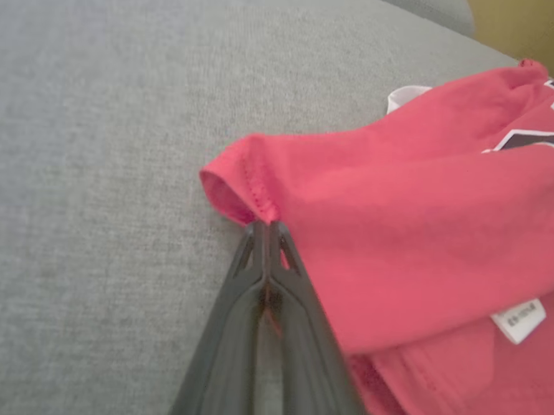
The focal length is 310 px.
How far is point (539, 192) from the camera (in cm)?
12.0
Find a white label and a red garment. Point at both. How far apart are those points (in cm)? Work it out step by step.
White label: at (518, 320), depth ≈ 11.6 cm
Red garment: at (457, 207), depth ≈ 11.2 cm
Difference across the image ≈ 5.3 cm
Depth difference = 11.6 − 11.2 = 0.4 cm
Total distance = √(difference across the image² + depth difference²) = √(5.3² + 0.4²) = 5.3 cm
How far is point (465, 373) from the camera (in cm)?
10.2
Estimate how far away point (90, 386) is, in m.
0.083
